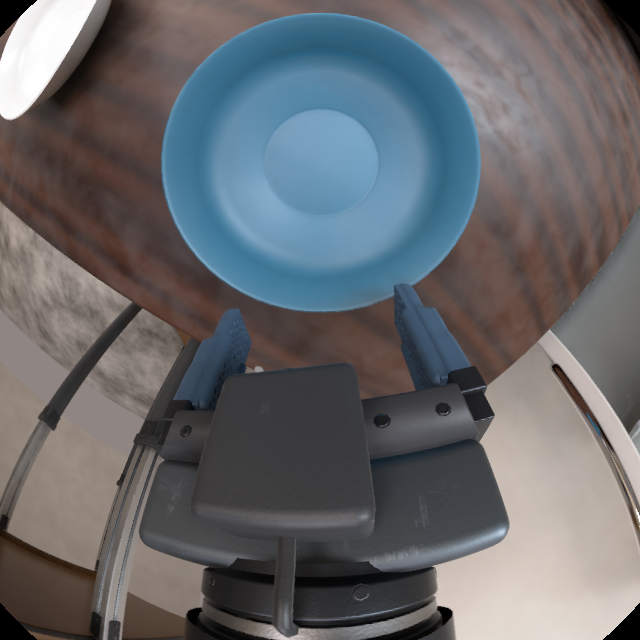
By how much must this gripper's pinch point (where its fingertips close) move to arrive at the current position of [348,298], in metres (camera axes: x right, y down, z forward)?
(0.020, -0.011, 0.013)

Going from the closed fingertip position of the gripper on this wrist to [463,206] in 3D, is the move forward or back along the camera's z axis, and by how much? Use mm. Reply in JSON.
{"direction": "back", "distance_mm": 27}

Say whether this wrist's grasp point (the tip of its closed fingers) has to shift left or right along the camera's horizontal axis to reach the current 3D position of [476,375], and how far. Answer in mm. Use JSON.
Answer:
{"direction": "right", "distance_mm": 57}

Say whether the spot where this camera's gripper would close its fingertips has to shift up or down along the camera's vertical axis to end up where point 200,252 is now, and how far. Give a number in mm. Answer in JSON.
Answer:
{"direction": "up", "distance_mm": 39}

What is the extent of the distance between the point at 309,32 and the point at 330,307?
0.584ft

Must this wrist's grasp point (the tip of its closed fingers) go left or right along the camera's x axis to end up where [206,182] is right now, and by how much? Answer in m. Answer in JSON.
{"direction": "left", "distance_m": 0.076}

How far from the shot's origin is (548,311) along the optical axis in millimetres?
236

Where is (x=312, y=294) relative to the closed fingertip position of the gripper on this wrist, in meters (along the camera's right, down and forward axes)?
(-0.004, -0.014, 0.017)

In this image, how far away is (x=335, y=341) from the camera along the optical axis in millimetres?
256

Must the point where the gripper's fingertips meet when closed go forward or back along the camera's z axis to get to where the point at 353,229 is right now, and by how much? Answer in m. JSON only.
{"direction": "forward", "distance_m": 0.022}

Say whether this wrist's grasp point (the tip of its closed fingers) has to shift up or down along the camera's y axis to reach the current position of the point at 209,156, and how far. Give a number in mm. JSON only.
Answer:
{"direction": "up", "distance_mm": 107}

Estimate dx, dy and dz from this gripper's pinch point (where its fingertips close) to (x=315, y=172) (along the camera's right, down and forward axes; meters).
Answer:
(-0.002, -0.101, 0.003)

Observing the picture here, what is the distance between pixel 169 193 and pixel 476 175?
183 mm

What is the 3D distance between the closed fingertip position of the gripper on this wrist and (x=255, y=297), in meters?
0.042

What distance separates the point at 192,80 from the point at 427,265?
182mm

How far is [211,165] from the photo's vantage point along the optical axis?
5.62 inches

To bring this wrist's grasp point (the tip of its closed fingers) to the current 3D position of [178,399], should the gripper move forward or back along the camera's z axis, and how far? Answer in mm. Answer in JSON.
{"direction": "back", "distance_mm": 63}

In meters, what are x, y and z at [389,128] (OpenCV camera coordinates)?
(0.047, -0.131, 0.137)

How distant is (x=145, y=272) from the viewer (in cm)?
20.9

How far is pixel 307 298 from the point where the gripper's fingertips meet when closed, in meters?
0.020
